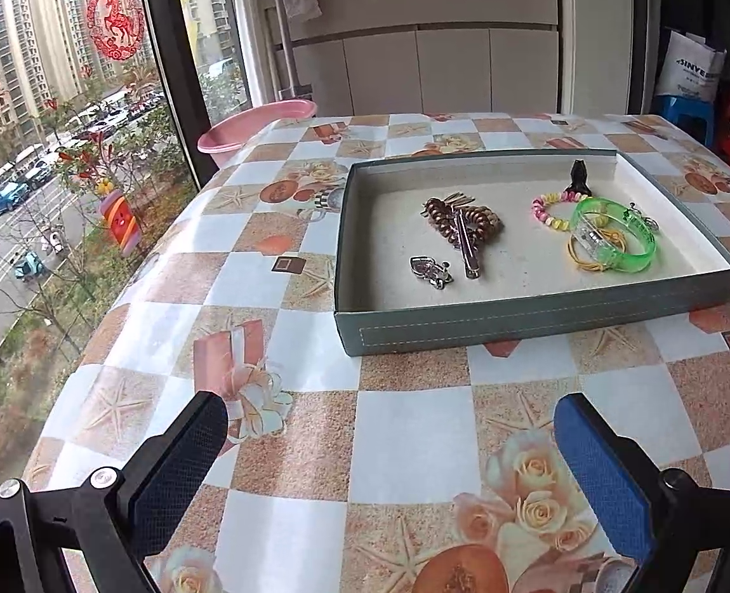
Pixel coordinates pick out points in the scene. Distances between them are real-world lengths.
Distance of pixel (x=126, y=317) relative to pixel (x=124, y=320)? Answer: Looks like 0.5 cm.
Depth to pixel (x=314, y=178), please. Answer: 42.4 cm, roughly.
am i right that pixel (x=385, y=103) is further from camera than pixel (x=126, y=317)
True or false? Answer: true
At what distance from the camera does pixel (x=225, y=50) appear? Answer: 129.0 cm.
Estimate depth: pixel (x=212, y=420). Answer: 10.0 cm or so.
Please tell me the depth of pixel (x=628, y=266) as seen from the camera. Answer: Close to 23.9 cm.
the depth at pixel (x=124, y=320)? Answer: Close to 27.3 cm.
